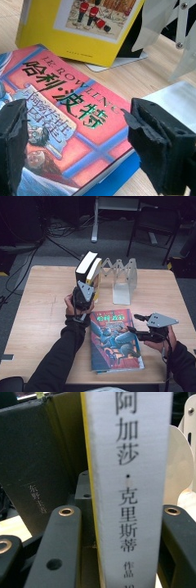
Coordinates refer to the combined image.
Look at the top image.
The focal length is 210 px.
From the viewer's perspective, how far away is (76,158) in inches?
5.71

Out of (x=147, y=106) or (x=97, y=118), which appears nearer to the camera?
(x=147, y=106)

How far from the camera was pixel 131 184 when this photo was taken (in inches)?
8.34

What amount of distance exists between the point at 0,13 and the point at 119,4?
0.785ft

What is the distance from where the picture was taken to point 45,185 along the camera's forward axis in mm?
128

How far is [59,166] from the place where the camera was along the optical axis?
5.47 inches

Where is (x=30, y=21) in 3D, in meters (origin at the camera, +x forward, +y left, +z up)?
(0.266, 0.087, 0.099)

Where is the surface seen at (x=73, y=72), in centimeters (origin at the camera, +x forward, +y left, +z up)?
(22.3, 2.7, 2.7)

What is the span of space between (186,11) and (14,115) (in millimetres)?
345

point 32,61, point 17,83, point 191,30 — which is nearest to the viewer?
point 17,83

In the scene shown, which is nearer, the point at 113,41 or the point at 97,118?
the point at 97,118

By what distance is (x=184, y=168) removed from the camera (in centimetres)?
7.6

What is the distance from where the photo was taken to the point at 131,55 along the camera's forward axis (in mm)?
381

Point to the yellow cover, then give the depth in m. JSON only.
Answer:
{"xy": [79, 20], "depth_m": 0.288}

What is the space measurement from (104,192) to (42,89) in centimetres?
10.2

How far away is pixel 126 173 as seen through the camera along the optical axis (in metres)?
0.180

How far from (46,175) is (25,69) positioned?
11.9 centimetres

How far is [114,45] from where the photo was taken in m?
0.326
